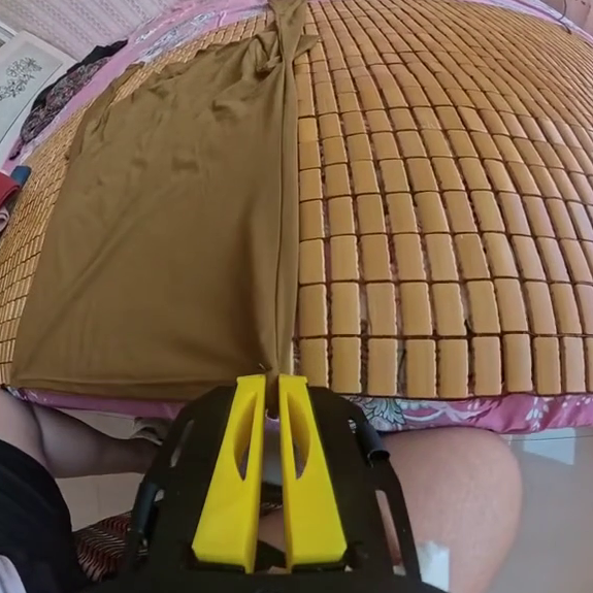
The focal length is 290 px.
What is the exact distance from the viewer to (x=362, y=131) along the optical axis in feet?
0.847

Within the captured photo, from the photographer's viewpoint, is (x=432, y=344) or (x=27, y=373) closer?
(x=432, y=344)

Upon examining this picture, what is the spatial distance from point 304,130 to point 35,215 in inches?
22.61

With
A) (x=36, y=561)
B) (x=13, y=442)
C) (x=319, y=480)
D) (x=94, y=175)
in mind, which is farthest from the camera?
(x=94, y=175)

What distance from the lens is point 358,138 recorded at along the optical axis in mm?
255

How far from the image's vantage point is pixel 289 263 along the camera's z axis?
0.219 m

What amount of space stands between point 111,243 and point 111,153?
0.758ft

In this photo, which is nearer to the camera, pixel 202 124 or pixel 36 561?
pixel 36 561

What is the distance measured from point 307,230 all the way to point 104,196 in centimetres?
32.3

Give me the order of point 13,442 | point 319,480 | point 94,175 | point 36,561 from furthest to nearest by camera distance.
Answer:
point 94,175 → point 13,442 → point 36,561 → point 319,480

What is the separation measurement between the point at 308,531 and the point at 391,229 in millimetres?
204

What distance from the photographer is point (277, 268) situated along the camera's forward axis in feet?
0.712

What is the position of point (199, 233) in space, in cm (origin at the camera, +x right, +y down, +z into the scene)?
(-8.8, -6.1, 26.4)

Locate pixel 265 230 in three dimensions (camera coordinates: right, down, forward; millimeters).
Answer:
(-24, -54, 237)

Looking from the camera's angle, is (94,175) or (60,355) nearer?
(60,355)

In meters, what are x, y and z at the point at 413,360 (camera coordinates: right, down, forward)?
(0.075, 0.038, 0.176)

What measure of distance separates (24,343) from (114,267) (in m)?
0.228

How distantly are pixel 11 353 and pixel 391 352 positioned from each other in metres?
0.547

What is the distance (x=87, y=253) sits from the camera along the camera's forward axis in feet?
1.060

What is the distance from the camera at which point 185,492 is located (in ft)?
0.190

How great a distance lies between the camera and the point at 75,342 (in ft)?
0.895

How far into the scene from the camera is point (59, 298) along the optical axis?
311 millimetres

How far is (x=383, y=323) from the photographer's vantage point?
189 millimetres
